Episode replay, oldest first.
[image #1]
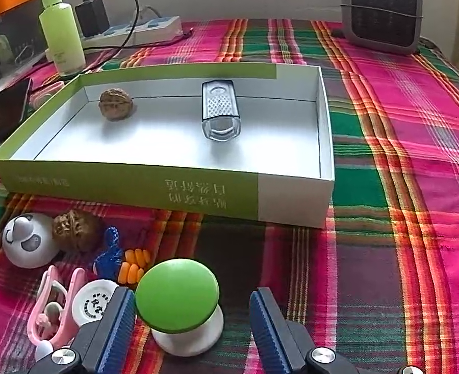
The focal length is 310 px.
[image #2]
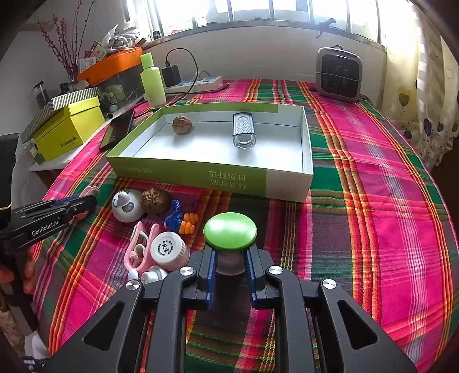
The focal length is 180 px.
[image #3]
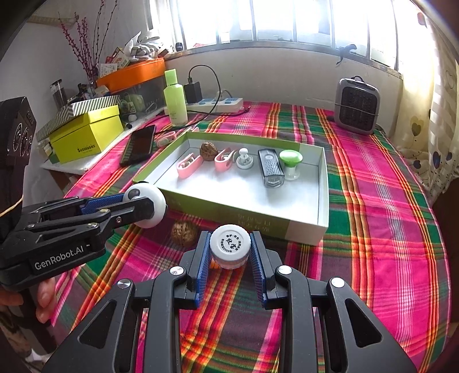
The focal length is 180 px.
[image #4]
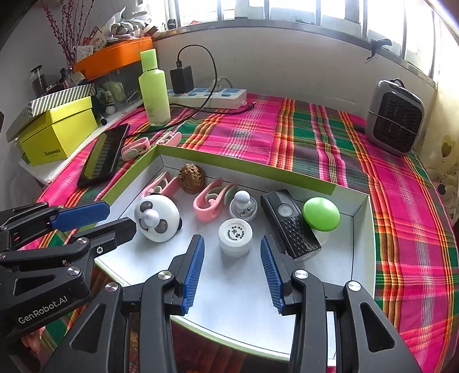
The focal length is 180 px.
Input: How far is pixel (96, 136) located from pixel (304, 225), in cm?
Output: Somewhere around 44.5 cm.
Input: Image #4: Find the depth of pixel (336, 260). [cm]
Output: The depth is 12.9 cm.
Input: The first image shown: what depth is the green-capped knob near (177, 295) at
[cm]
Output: 11.3 cm or so.
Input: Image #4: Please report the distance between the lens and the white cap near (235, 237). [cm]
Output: The white cap near (235, 237) sits about 13.4 cm away.
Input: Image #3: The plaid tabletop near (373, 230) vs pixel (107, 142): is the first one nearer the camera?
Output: Yes.
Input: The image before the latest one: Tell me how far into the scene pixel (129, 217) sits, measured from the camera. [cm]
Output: Estimated at 11.8 cm.
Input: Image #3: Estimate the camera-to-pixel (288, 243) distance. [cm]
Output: Approximately 16.9 cm.
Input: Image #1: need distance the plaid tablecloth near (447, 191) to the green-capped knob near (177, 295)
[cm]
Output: ~19.2 cm
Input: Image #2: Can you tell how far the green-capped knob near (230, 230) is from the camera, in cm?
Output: Approximately 10.7 cm.
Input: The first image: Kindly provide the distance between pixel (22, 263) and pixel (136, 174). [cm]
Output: About 8.5 cm apart.
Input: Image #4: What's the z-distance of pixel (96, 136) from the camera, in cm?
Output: That's 33.2 cm.
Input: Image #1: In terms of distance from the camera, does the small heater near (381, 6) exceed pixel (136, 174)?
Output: Yes.
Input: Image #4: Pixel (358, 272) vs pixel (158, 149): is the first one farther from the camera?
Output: No.
